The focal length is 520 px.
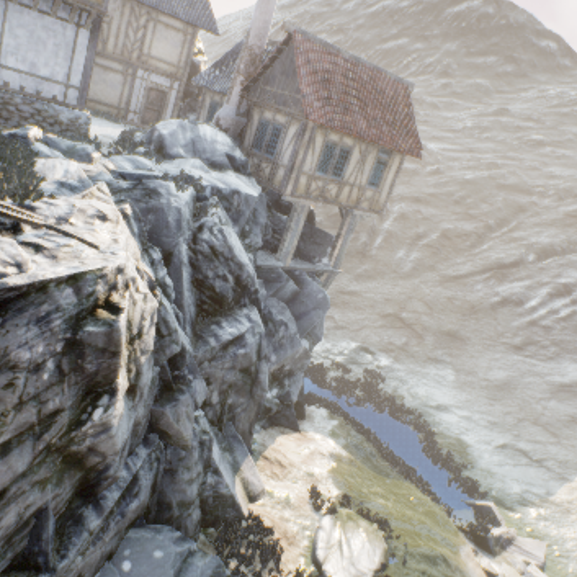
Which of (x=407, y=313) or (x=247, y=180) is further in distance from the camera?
(x=407, y=313)

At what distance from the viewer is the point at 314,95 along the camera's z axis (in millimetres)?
20053

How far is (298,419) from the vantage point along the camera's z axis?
2336 cm

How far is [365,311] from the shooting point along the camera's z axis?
3813cm

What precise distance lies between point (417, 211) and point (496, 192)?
10698 mm

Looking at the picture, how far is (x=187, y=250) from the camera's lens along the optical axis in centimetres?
1356

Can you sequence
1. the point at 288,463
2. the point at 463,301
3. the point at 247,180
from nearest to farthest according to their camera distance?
the point at 288,463 → the point at 247,180 → the point at 463,301

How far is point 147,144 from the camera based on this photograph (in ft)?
64.1

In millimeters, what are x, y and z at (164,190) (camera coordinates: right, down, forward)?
(-3243, -2547, 13379)

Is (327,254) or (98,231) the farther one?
(327,254)

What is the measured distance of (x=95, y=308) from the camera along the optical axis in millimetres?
6791

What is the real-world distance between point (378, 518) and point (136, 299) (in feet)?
43.1

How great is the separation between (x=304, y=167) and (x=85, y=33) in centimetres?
904

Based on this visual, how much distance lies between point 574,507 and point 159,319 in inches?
875

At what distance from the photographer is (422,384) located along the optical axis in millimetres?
31713

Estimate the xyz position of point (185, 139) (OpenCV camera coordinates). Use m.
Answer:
(-3.85, -5.52, 19.17)

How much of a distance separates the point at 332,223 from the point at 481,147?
3292 centimetres

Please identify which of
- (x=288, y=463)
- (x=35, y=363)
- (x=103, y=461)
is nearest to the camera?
(x=35, y=363)

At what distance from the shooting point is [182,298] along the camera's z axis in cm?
1295

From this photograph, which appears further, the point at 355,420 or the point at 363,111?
the point at 355,420

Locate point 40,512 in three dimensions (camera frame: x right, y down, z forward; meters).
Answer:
(-3.51, 3.15, 7.23)

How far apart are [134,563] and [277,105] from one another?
667 inches

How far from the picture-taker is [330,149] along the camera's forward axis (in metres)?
21.2
